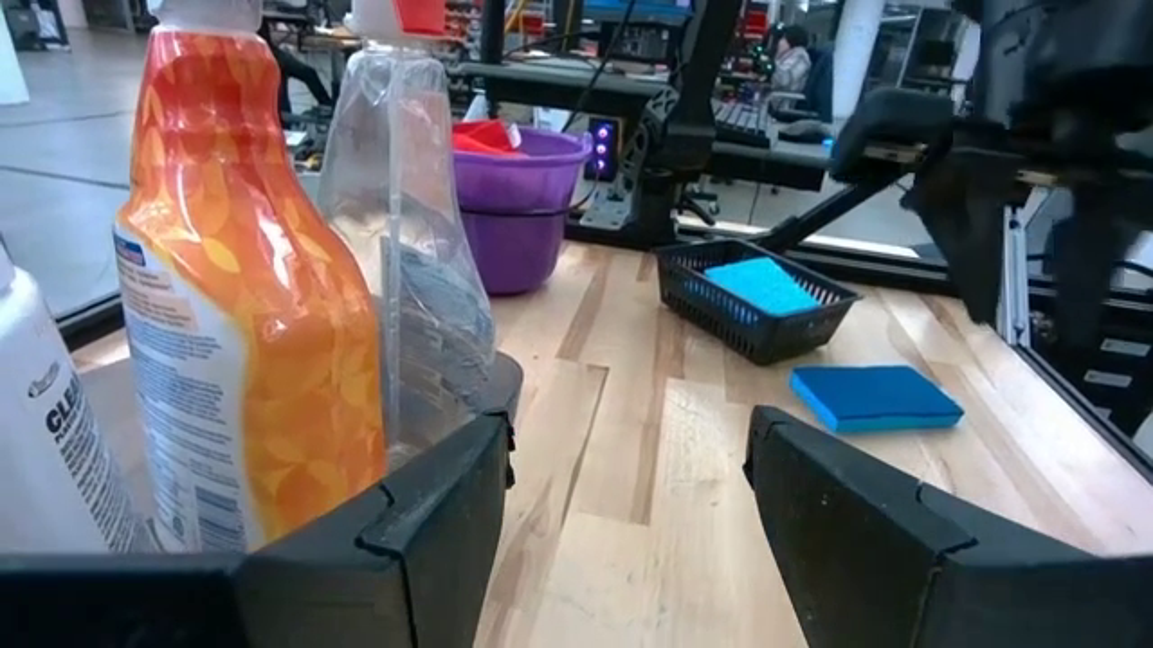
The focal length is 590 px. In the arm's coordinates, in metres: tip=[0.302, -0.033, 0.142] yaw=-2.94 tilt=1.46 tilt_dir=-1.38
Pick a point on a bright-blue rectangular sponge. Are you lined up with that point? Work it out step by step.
Bright-blue rectangular sponge: at (862, 398)
Spot straight below the gripper: below the image
Gap right in the image ≈ 0.211 m
Gap up in the image ≈ 0.270 m
Image right, in the arm's axes = (cos(yaw), sin(yaw)) = (cos(-2.94), sin(-2.94)) = (-0.980, -0.200)
Image up, in the arm's axes = (-sin(yaw), cos(yaw)) = (0.200, -0.980)
Move = gap right · image right + gap up · image up = 0.211 · (-0.980, -0.200) + 0.270 · (0.200, -0.980) = (-0.153, -0.307) m
Goal = tip + move = (0.302, -0.033) + (-0.153, -0.307) = (0.149, -0.340) m
Length of the move = √((-0.153)² + (-0.307)²) = 0.343 m
Lined up (within 0.02 m)? 0.343 ≥ 0.02, so no
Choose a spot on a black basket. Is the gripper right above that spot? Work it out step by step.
Black basket: at (770, 339)
Spot straight below the gripper: below the image
Gap right in the image ≈ 0.152 m
Gap up in the image ≈ 0.321 m
Image right, in the arm's axes = (cos(yaw), sin(yaw)) = (cos(-2.94), sin(-2.94)) = (-0.980, -0.200)
Image up, in the arm's axes = (-sin(yaw), cos(yaw)) = (0.200, -0.980)
Move = gap right · image right + gap up · image up = 0.152 · (-0.980, -0.200) + 0.321 · (0.200, -0.980) = (-0.085, -0.345) m
Goal = tip + move = (0.302, -0.033) + (-0.085, -0.345) = (0.217, -0.378) m
Length of the move = √((-0.085)² + (-0.345)²) = 0.355 m
Lined up (within 0.02 m)? 0.355 ≥ 0.02, so no
